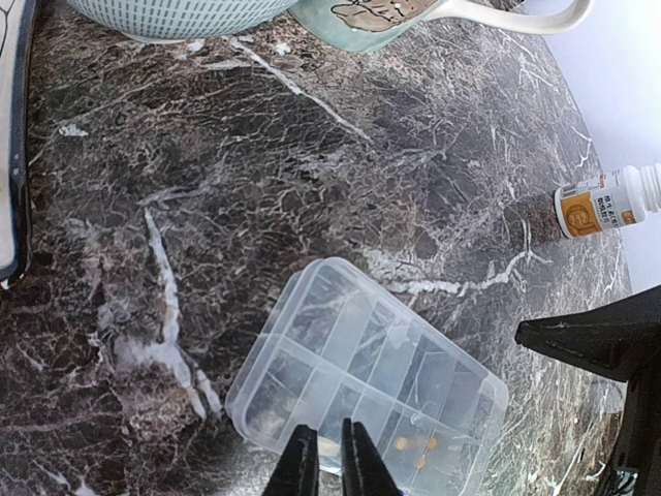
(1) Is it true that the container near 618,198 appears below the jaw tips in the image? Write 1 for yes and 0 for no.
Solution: 0
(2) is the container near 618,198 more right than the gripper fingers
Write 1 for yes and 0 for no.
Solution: 1
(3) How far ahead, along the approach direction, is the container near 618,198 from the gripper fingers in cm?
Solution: 15.4
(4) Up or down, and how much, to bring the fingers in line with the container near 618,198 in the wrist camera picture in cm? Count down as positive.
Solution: -3.7
